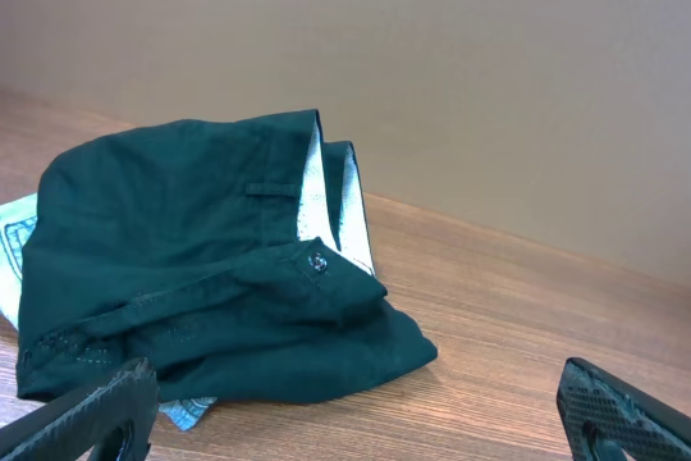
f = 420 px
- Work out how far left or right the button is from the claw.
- Left 3.2 cm.
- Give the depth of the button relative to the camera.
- 29.9 cm.
